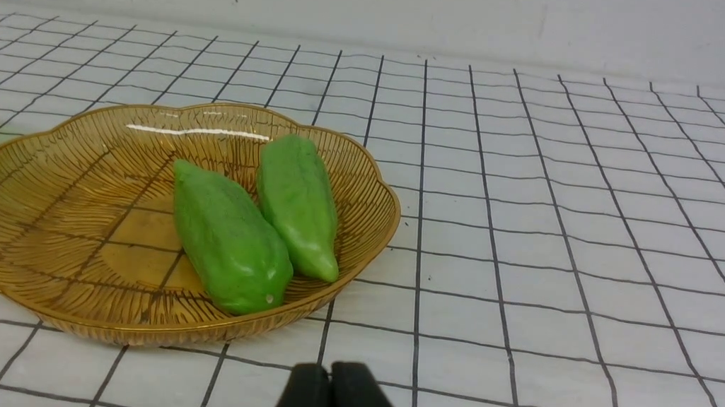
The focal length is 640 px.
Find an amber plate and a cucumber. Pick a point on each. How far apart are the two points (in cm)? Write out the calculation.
Amber plate: at (61, 232), depth ≈ 39.5 cm
Cucumber: at (234, 246), depth ≈ 32.2 cm
Gap across the image ≈ 11.5 cm
Depth gap = 39.5 − 32.2 = 7.3 cm
Total distance = √(gap across the image² + depth gap²) = √(11.5² + 7.3²) = 13.6 cm
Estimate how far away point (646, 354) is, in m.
0.34
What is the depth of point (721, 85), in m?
0.70
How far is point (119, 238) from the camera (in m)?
0.40
